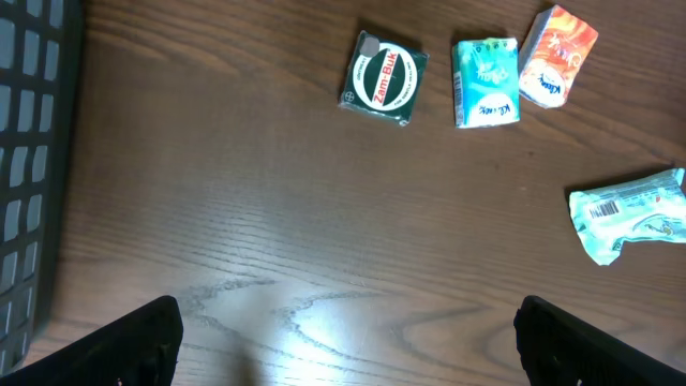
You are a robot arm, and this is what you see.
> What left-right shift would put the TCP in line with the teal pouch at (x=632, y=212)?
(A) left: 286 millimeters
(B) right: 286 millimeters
(B) right: 286 millimeters
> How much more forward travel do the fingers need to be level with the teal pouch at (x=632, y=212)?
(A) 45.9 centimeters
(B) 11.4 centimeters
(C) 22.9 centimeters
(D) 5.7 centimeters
(C) 22.9 centimeters
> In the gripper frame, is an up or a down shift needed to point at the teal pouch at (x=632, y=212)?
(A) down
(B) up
(A) down
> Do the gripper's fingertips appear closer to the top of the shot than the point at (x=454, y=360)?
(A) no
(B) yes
(B) yes
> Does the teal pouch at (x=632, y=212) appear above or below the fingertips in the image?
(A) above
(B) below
(A) above
